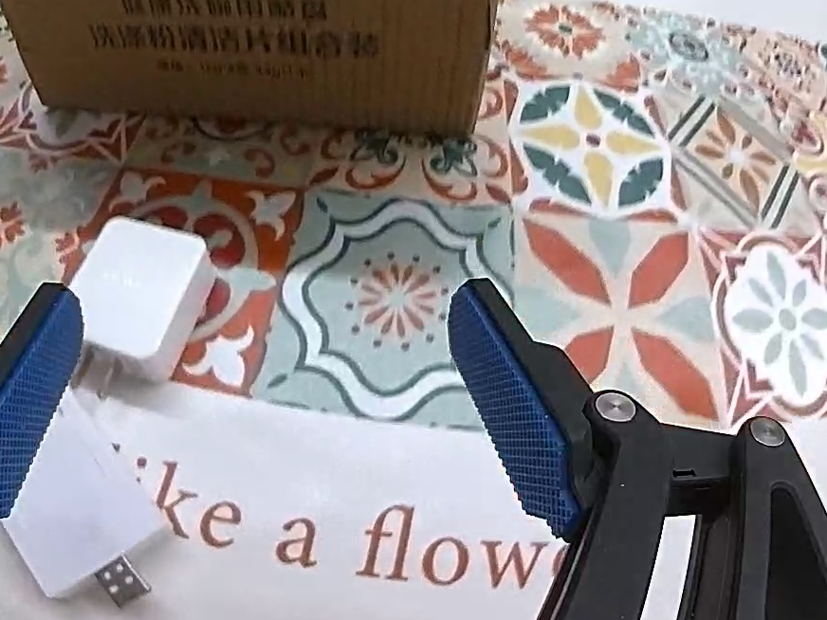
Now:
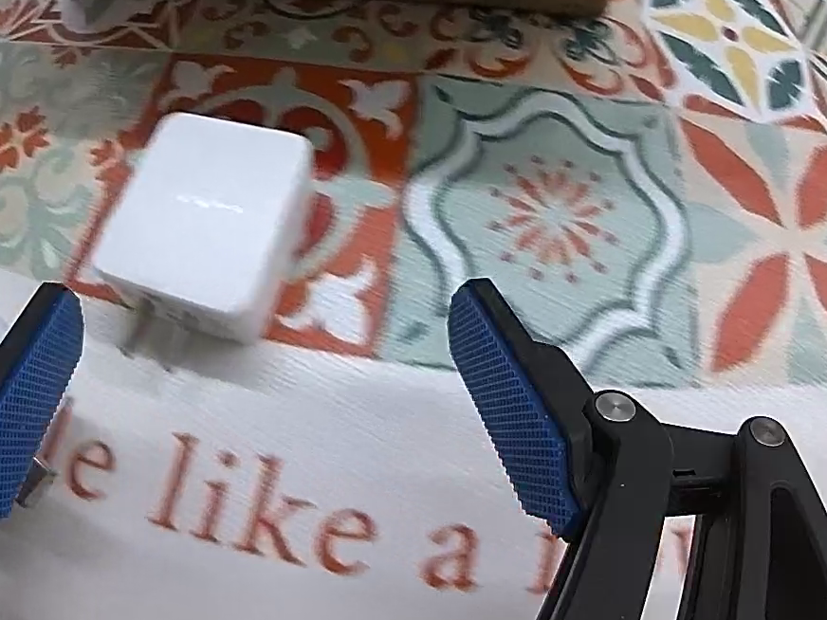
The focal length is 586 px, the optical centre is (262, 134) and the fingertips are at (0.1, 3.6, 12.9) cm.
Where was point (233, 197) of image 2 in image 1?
[151, 281]
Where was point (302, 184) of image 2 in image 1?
[206, 272]
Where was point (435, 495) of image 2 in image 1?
[289, 495]
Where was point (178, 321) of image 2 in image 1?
[110, 365]
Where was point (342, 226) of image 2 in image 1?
[234, 303]
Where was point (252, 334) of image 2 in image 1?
[162, 376]
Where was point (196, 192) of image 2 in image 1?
[127, 274]
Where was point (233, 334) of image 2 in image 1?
[149, 376]
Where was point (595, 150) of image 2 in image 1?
[440, 247]
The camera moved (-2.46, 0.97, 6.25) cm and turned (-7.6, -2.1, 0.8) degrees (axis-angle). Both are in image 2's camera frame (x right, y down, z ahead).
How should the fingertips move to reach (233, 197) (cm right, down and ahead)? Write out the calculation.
In image 1: (151, 281)
Lens distortion: too large to triangulate
Depth by eye ≈ 14.5 cm
Right of the camera = (x - centre x) · depth / focal length = (233 - 262) · 14.5 / 586 = -0.7 cm
Down from the camera = (y - centre y) · depth / focal length = (197 - 134) · 14.5 / 586 = 1.6 cm
From the fingertips = (right, down, depth) - fingertips = (-0.7, 1.6, 14.5) - (0.1, 3.6, 12.9) = (-0.8, -2.0, 1.6) cm
Between the fingers? no
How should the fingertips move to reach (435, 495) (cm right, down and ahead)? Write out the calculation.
In image 1: (289, 495)
Lens distortion: too large to triangulate
Depth by eye ≈ 11.2 cm
Right of the camera ≈ 4.0 cm
Down from the camera ≈ 8.3 cm
From the fingertips = (right, down, depth) - fingertips = (4.0, 8.3, 11.2) - (0.1, 3.6, 12.9) = (3.9, 4.7, -1.7) cm
Between the fingers? no
